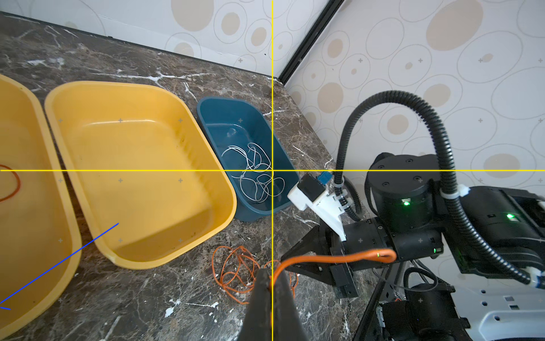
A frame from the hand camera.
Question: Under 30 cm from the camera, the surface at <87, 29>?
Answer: No.

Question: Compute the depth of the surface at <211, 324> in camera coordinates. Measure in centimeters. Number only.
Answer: 24.7

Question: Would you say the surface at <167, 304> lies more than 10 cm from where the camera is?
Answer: Yes.

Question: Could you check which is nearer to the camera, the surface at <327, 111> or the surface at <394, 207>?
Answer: surface at <394, 207>

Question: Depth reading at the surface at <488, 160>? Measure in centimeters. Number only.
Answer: 48.5

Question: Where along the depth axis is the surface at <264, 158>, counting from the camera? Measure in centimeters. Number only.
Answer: 45.2

